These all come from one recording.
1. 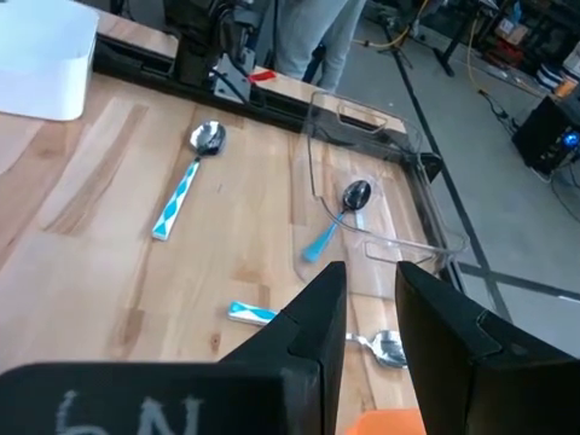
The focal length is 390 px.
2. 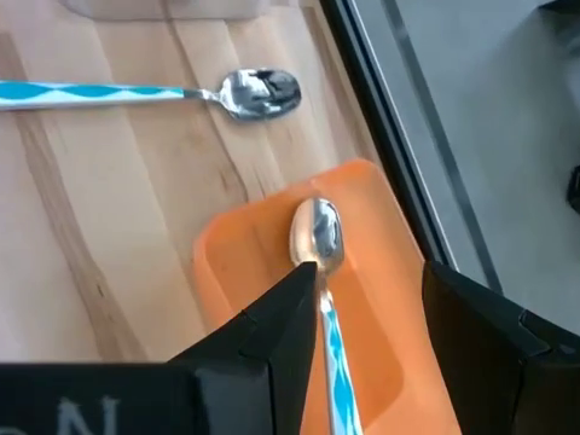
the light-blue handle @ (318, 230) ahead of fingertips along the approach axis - 15.4 centimetres
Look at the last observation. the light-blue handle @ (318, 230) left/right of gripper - left
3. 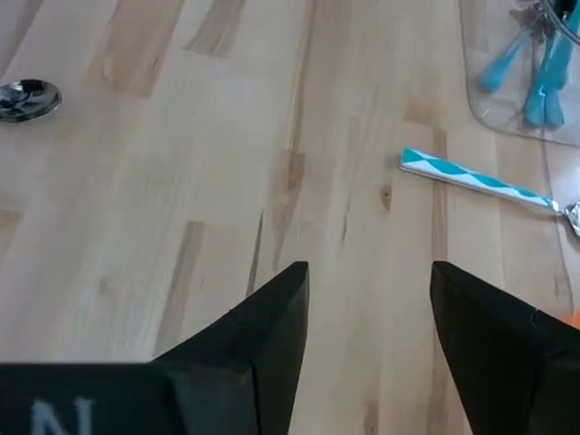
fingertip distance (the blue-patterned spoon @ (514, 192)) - 22.4 centimetres
